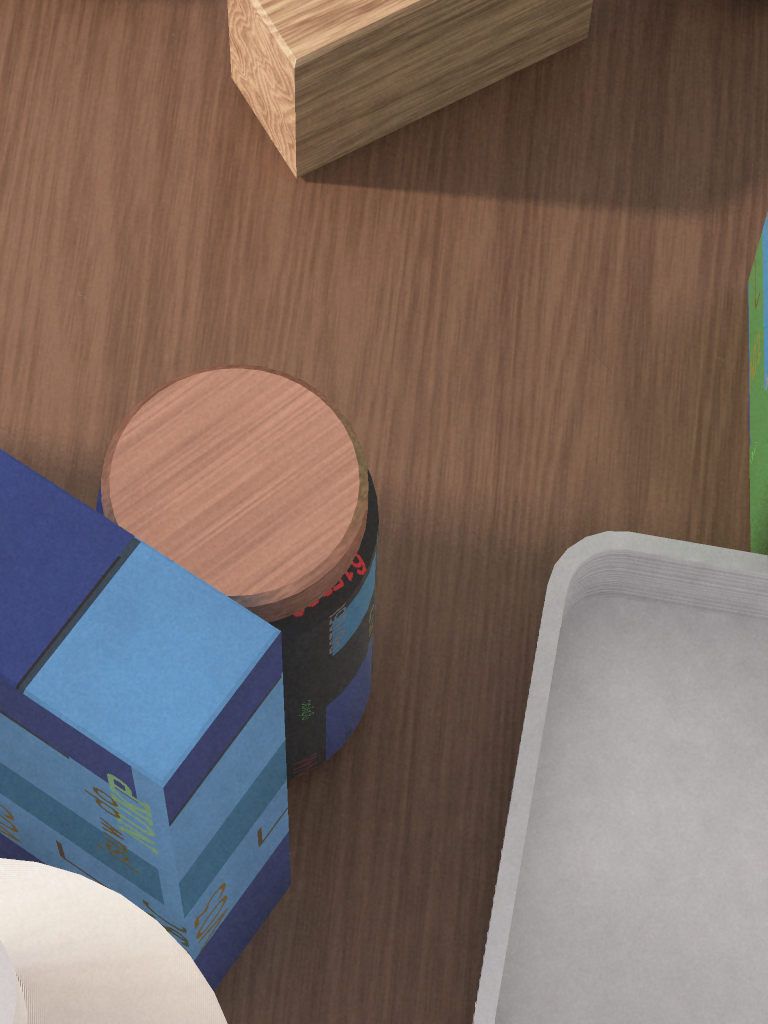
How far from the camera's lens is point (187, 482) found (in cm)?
63.3

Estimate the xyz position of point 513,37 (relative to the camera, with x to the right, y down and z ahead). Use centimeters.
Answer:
(3.6, -13.0, 80.0)

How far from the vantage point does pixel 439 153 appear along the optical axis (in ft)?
2.653

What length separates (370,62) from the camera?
0.770 metres

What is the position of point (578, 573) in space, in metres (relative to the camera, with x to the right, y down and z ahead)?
(0.049, 0.015, 0.728)

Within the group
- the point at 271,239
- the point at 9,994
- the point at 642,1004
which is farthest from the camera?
the point at 271,239

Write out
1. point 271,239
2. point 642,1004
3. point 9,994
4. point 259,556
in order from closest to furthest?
point 9,994 → point 259,556 → point 642,1004 → point 271,239

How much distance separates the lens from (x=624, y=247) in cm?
79.8

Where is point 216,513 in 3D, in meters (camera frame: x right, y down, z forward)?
(-0.036, 0.000, 0.630)

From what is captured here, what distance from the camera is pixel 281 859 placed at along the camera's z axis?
0.694 meters

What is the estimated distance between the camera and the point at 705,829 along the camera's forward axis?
0.728 meters

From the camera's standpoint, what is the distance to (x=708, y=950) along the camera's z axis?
715 mm

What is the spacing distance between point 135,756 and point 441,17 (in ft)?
0.940

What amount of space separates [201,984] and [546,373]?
1.105 feet

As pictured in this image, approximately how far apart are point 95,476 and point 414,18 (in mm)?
146

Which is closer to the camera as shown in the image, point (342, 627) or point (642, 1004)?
point (342, 627)

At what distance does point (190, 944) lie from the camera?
2.150 feet

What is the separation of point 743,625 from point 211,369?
7.04 inches

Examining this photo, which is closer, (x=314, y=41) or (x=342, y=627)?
(x=342, y=627)

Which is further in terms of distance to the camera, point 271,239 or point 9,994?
point 271,239

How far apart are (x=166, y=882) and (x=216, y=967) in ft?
0.287

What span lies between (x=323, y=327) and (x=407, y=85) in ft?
0.230

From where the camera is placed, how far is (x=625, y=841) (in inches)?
28.59
